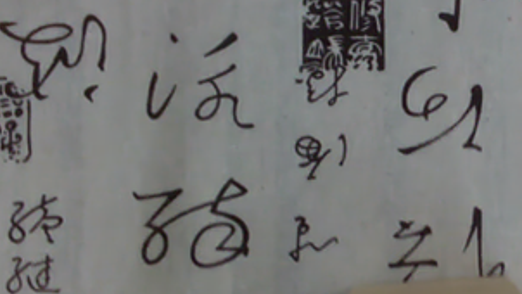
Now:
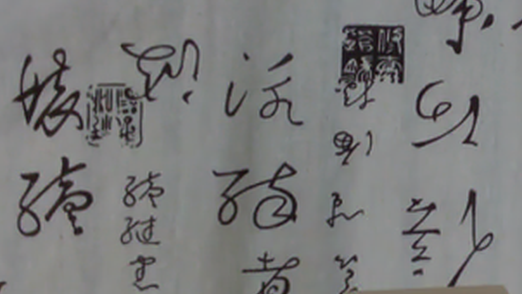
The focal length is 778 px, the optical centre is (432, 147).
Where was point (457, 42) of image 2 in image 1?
[452, 15]
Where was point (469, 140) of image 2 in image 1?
[471, 144]
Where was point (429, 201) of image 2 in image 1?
[422, 224]
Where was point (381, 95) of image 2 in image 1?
[356, 87]
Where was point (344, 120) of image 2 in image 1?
[309, 120]
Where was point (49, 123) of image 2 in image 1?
out of view
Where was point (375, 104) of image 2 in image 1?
[349, 99]
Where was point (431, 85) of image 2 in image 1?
[420, 72]
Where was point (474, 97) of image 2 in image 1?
[476, 87]
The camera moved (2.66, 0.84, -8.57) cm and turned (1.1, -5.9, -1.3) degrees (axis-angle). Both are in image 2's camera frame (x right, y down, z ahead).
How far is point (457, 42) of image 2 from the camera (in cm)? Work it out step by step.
In image 1: (452, 15)
Lens distortion: small
Corrected for the turn = (452, 15) rotated by (-1.1, 5.9, 1.3) degrees = (535, 31)
Parallax in x = 535 - 457 = 78 px
Pixels from centre = 535 - 432 = 103 px
Depth = (focal length * move right - pixels from centre * move ahead) / parallax = (778 * 2.66 - 103 * (-8.57)) / 78 = (2069.48 - (-882.71)) / 78 = 2952.19 / 78 = 37.8 cm
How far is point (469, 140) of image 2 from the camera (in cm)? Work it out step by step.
In image 1: (471, 144)
Lens distortion: small
Corrected for the turn = (471, 144) rotated by (-1.1, 5.9, 1.3) degrees = (552, 161)
Parallax in x = 552 - 469 = 83 px
Pixels from centre = 552 - 432 = 120 px
Depth = (focal length * move right - pixels from centre * move ahead) / parallax = (778 * 2.66 - 120 * (-8.57)) / 83 = (2069.48 - (-1028.4)) / 83 = 3097.88 / 83 = 37.3 cm
